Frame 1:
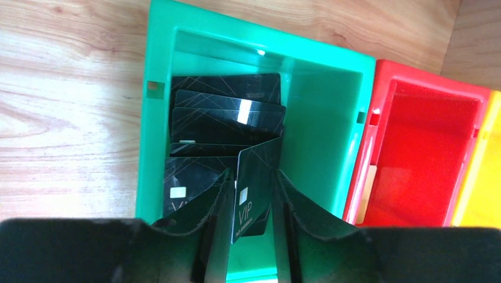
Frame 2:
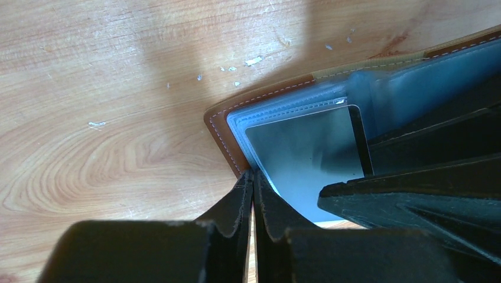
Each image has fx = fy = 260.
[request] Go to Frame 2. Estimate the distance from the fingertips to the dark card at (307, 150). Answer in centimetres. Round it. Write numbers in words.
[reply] Four centimetres.
